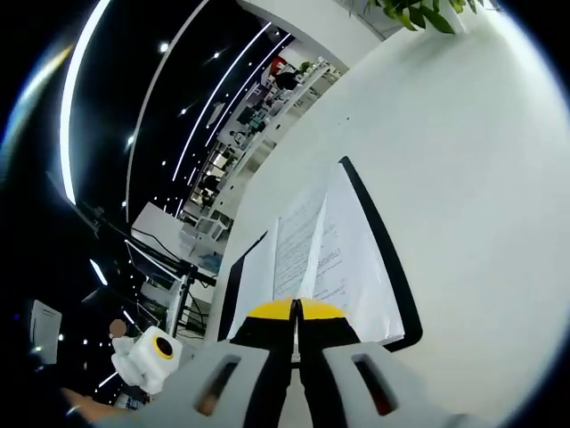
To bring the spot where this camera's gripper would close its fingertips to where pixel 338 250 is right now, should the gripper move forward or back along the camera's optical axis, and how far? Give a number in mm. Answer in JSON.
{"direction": "forward", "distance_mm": 98}

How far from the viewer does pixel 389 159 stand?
9.25 inches

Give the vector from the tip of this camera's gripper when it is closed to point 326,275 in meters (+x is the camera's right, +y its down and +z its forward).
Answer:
(0.037, 0.007, 0.092)

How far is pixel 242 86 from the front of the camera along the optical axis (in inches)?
208.61

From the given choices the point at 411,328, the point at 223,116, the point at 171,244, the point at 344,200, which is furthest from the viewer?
the point at 223,116

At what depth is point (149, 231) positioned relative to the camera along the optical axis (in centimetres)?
354.5

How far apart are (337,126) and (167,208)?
6.07 meters

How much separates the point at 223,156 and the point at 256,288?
5.91m

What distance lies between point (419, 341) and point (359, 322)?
0.199ft

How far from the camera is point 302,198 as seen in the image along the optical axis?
1.260ft

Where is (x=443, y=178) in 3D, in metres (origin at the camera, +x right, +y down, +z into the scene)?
(0.160, -0.042, 0.148)

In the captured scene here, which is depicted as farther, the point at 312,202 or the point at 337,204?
the point at 312,202

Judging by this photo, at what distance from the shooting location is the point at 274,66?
196.51 inches

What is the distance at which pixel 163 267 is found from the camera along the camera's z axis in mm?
497

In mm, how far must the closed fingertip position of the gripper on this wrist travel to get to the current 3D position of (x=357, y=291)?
75

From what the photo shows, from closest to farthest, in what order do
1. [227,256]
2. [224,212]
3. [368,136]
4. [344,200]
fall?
[344,200]
[368,136]
[227,256]
[224,212]

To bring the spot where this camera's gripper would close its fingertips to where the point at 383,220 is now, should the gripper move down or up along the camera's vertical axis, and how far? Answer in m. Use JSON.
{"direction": "up", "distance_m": 0.059}

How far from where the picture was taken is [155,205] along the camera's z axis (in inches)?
162.72

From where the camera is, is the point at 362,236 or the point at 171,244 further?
the point at 171,244

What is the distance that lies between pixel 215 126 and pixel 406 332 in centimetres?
674.5

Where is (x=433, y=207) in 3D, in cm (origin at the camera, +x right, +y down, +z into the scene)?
(14.1, -1.1, 15.0)

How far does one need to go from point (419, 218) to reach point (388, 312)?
0.10m

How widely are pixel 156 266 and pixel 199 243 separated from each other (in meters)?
3.49

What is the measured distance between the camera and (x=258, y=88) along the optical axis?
414.3cm

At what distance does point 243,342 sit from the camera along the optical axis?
6.0 centimetres

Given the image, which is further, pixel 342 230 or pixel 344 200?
pixel 344 200

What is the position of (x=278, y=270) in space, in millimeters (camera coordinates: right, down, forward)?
(-24, 91, 317)
